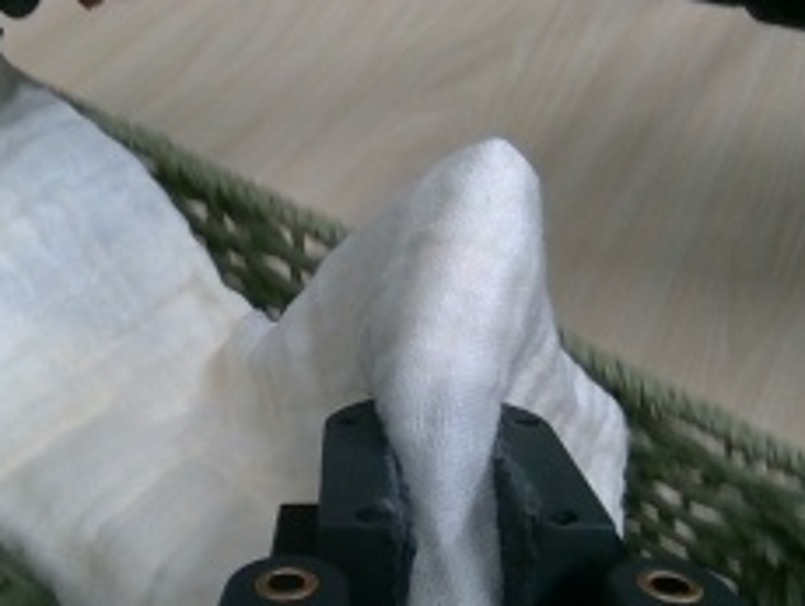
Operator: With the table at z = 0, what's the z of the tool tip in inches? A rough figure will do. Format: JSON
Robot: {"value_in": 6}
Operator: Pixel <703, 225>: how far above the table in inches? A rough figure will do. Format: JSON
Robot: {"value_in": 0}
